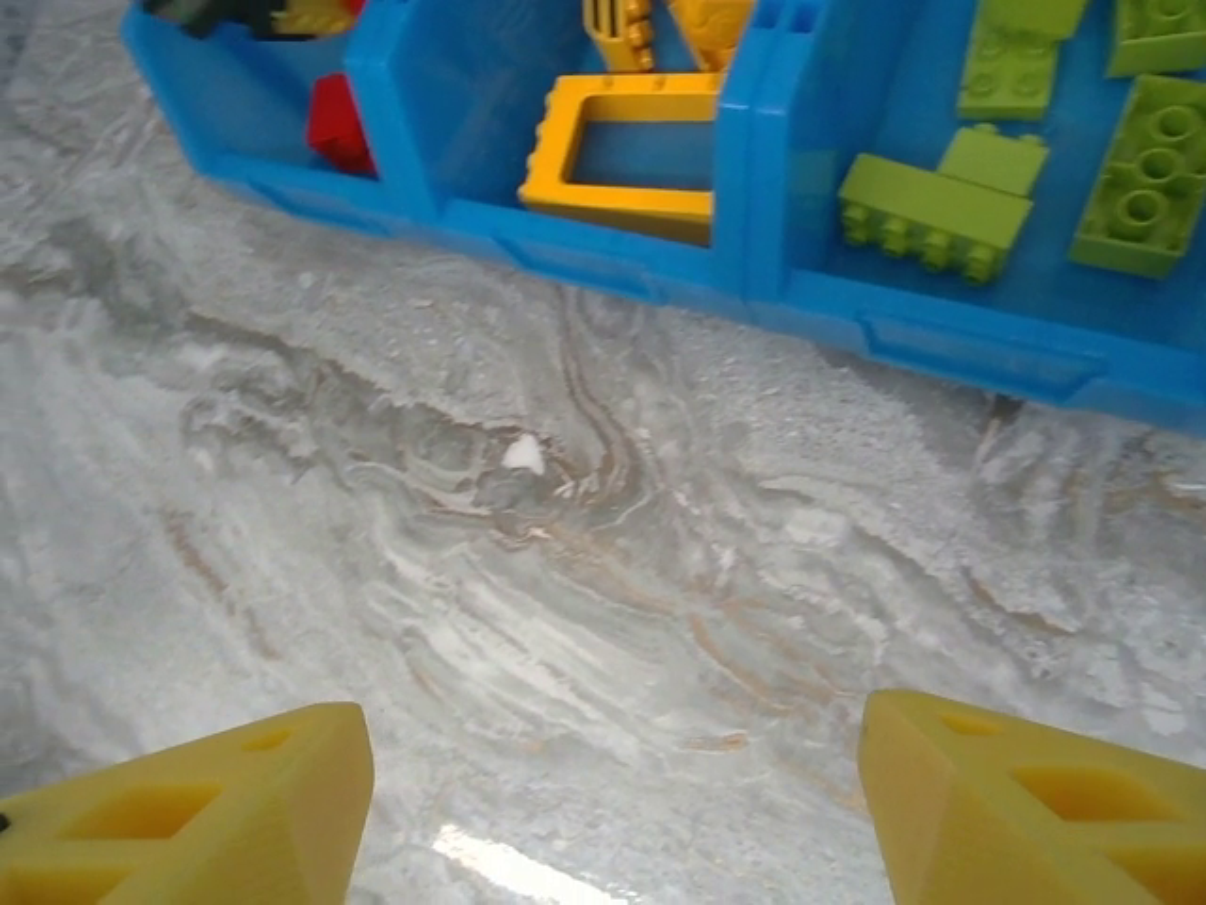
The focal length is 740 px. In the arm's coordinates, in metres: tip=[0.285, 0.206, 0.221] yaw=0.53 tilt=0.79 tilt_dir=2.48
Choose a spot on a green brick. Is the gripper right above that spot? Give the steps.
Green brick: pixel (1137, 227)
Where the gripper would land: (804, 682)
Error right in the image: about 0.129 m
Error up in the image: about 0.148 m
Image right, in the arm's axes = (cos(yaw), sin(yaw)) = (cos(0.53), sin(0.53)) = (0.863, 0.506)
Image up, in the arm's axes = (-sin(yaw), cos(yaw)) = (-0.506, 0.863)
Move = error right * image right + error up * image up = 0.129 * (0.863, 0.506) + 0.148 * (-0.506, 0.863) = (0.036, 0.193) m
Goal = tip + move = (0.285, 0.206) + (0.036, 0.193) = (0.321, 0.399) m
Distance to move = sqrt(0.036^2 + 0.193^2) = 0.196 m
Lined up (within 0.02 m)? 0.196 >= 0.02, so no
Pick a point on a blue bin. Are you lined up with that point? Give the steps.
Blue bin: pixel (835, 80)
Where the gripper would land: (804, 682)
Error right in the image: about 0.038 m
Error up in the image: about 0.191 m
Image right, in the arm's axes = (cos(yaw), sin(yaw)) = (cos(0.53), sin(0.53)) = (0.863, 0.506)
Image up, in the arm's axes = (-sin(yaw), cos(yaw)) = (-0.506, 0.863)
Move = error right * image right + error up * image up = 0.038 * (0.863, 0.506) + 0.191 * (-0.506, 0.863) = (-0.064, 0.184) m
Goal = tip + move = (0.285, 0.206) + (-0.064, 0.184) = (0.221, 0.390) m
Distance to move = sqrt((-0.064)^2 + 0.184^2) = 0.195 m
Lined up (within 0.02 m)? 0.195 >= 0.02, so no
